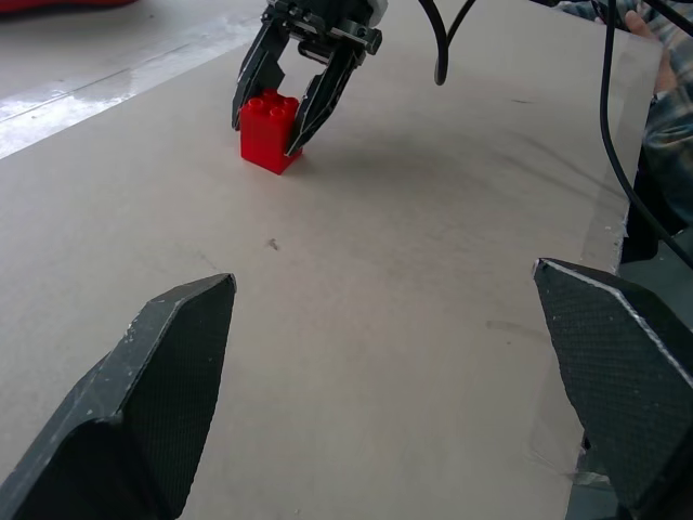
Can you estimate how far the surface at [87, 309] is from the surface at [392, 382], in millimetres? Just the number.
146

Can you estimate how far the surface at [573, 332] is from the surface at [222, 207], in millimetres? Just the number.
211

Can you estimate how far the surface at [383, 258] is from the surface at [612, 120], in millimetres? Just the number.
291

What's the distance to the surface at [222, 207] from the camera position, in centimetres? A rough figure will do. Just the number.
25

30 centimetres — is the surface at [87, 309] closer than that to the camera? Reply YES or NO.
YES

